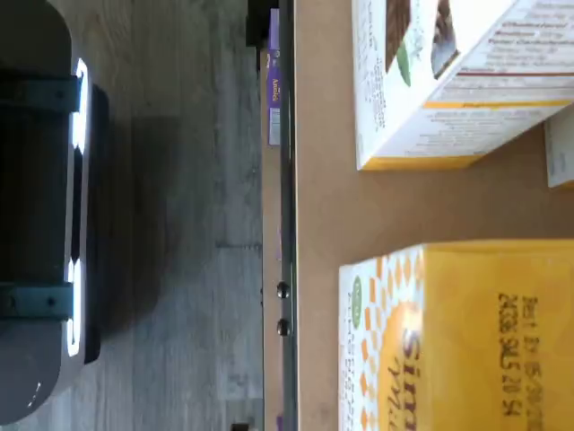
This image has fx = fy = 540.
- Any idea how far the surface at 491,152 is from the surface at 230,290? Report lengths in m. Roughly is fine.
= 0.75
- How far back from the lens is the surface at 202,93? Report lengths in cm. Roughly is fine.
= 101
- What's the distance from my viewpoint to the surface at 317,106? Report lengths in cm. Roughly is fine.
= 26
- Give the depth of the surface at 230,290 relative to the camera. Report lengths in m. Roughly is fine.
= 0.96
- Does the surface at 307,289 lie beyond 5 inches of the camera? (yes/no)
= yes
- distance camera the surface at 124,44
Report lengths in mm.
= 1008
